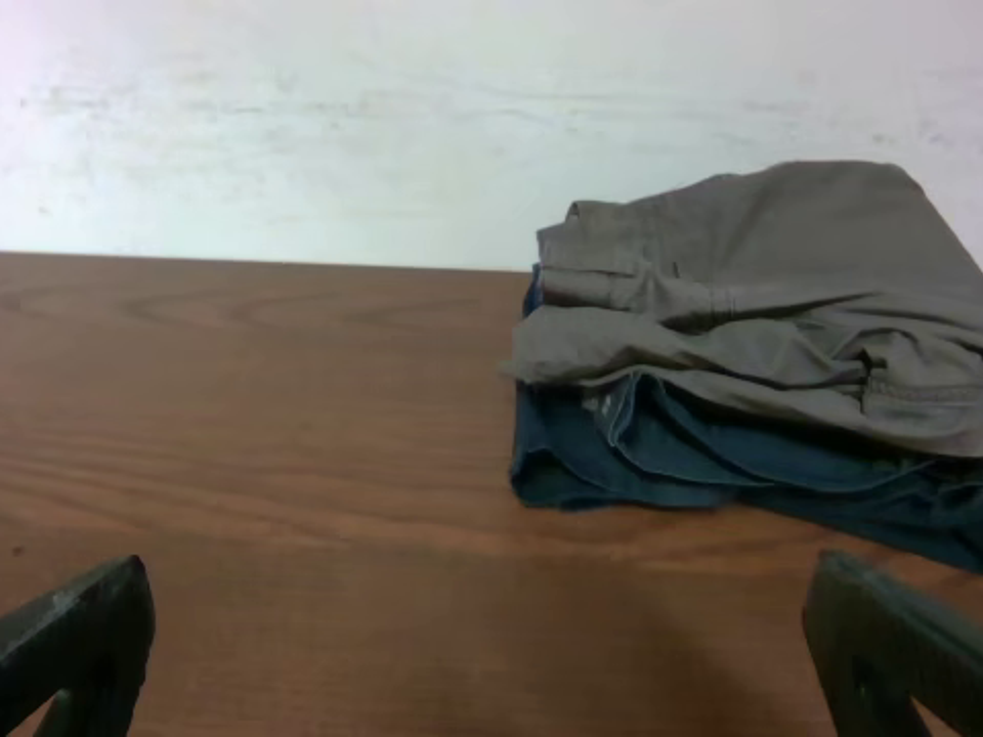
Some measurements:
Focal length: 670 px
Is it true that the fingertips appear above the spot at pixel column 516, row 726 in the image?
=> yes
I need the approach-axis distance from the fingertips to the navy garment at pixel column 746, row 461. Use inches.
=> 8.0
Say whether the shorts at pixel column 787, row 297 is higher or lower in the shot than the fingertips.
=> higher
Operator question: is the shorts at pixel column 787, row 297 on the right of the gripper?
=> yes
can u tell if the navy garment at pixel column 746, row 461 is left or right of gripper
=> right
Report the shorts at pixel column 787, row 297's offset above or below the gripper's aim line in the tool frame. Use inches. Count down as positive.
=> 1.2
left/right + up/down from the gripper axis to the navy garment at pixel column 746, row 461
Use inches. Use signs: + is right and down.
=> 5.2, 4.2
